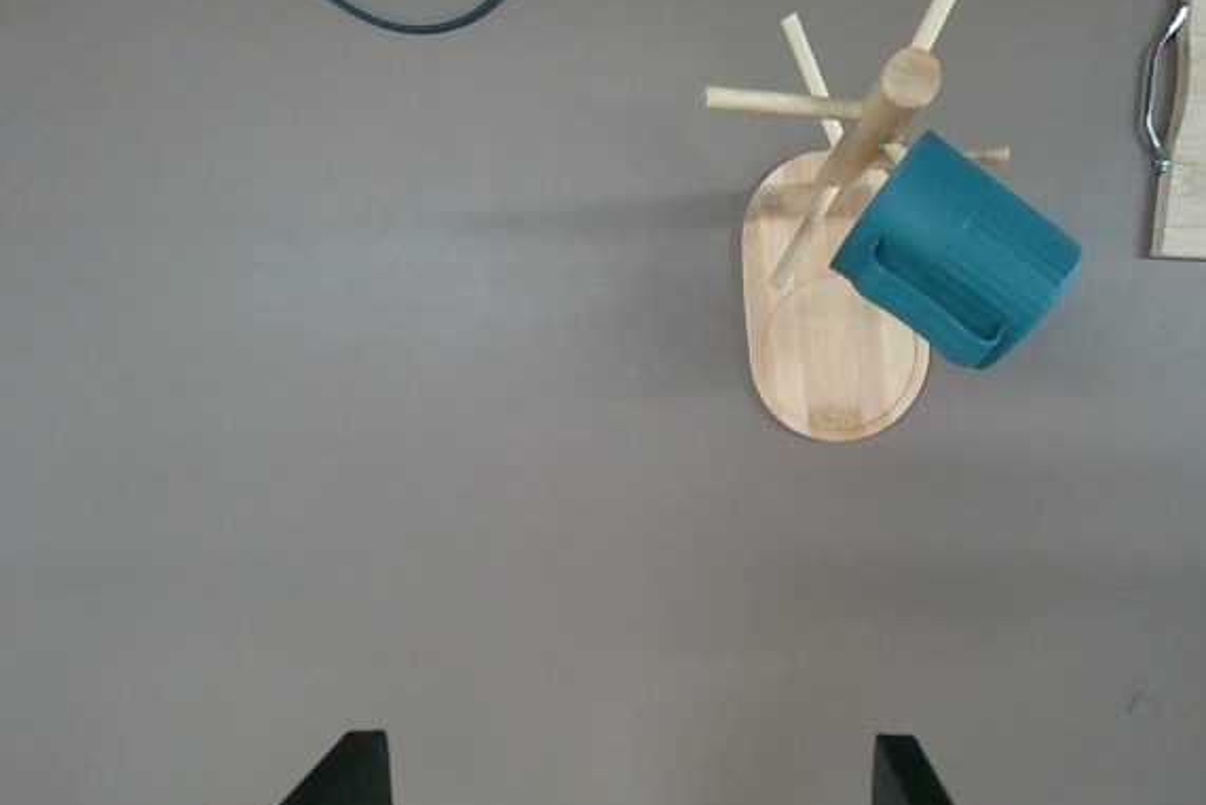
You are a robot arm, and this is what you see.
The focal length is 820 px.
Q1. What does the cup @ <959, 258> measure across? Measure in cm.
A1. 9.6 centimeters.

